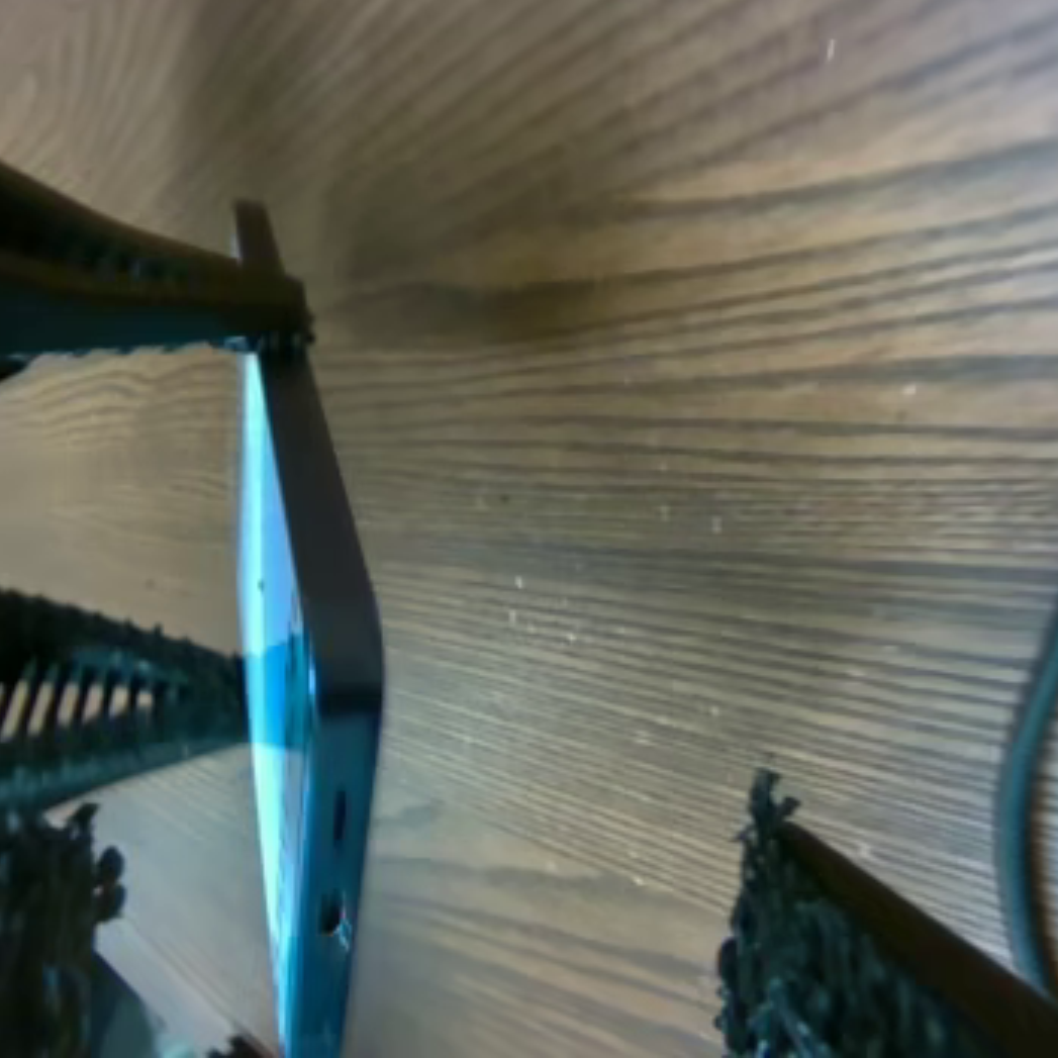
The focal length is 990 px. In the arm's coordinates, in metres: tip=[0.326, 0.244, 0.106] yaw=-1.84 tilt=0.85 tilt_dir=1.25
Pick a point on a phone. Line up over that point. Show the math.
Phone: at (313, 635)
Going straight down, the gripper lands at: (945, 545)
Error right in the picture ≈ -0.015 m
Error up in the picture ≈ 0.020 m (as if seen from straight overhead; perspective puts the point's pixel below the landing spot)
Picture right, in the arm's axes = (cos(yaw), sin(yaw)) = (cos(-1.84), sin(-1.84)) = (-0.266, -0.964)
Picture up, in the arm's axes = (-sin(yaw), cos(yaw)) = (0.964, -0.266)
Move = error right · picture right + error up · picture up = -0.015 · (-0.266, -0.964) + 0.020 · (0.964, -0.266) = (0.023, 0.009) m
New position = tip + move = (0.326, 0.244) + (0.023, 0.009) = (0.349, 0.253) m
Distance to move = √(0.023² + 0.009²) = 0.025 m
Lined up to begin with (within 0.02 m)? 0.025 ≥ 0.02, so no
